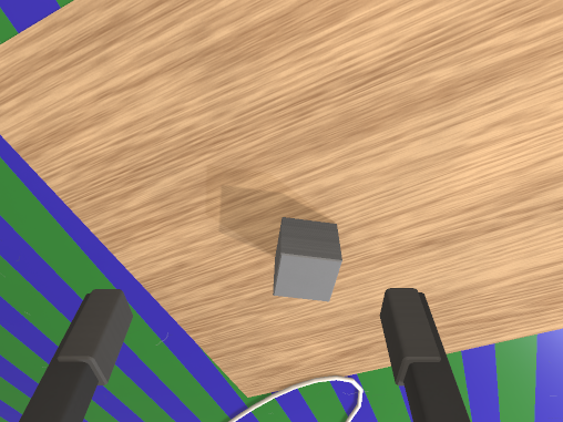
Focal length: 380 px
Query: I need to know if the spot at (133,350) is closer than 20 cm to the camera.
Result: No.
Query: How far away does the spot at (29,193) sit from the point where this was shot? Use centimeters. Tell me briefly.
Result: The spot at (29,193) lies at roughly 21.2 cm from the camera.
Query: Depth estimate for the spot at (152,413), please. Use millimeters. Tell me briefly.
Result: The spot at (152,413) has a depth from the camera of 354 mm.
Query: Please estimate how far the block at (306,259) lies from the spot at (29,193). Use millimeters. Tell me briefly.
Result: Straight-line distance, the block at (306,259) to the spot at (29,193): 157 mm.
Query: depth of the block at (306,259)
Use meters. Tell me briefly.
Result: Relative to the camera, the block at (306,259) sits at a depth of 0.193 m.
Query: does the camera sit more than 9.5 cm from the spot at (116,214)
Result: Yes.
